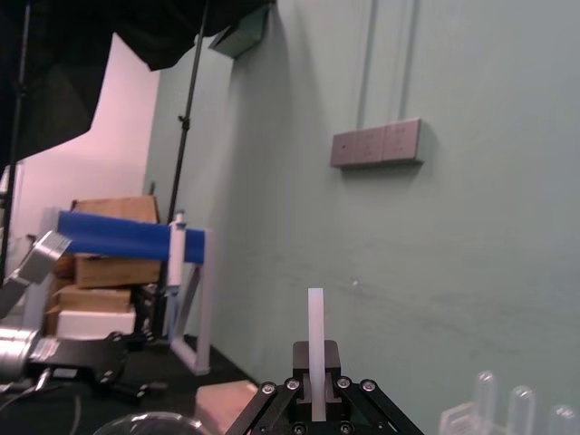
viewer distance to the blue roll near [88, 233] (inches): 23.3
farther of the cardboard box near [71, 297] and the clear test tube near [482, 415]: cardboard box
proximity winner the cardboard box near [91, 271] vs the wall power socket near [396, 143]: wall power socket
